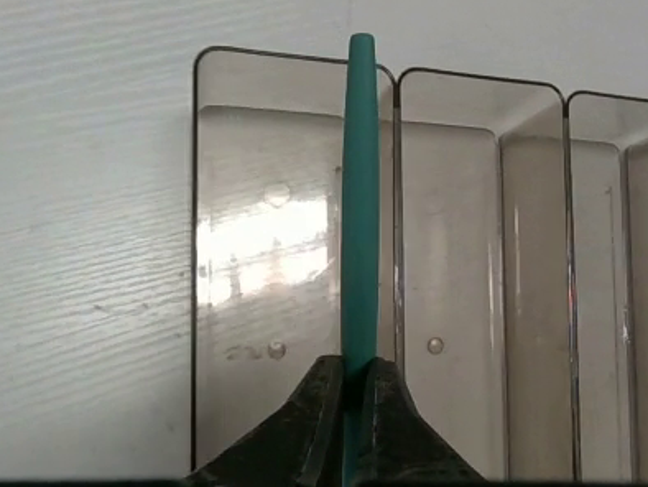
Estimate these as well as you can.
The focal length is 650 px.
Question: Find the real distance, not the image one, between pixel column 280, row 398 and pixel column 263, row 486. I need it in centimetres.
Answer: Estimated: 22.1 centimetres.

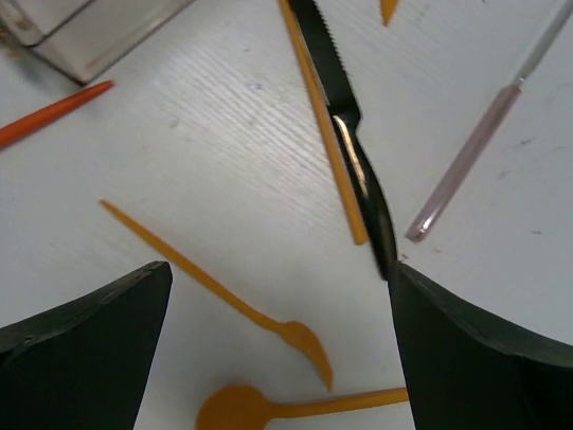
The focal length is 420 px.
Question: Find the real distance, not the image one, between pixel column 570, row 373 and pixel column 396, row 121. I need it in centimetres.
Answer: Estimated: 22.6 centimetres.

